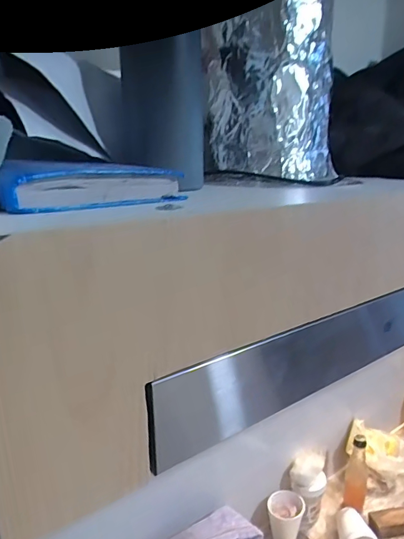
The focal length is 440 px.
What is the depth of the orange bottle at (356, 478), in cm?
100.2
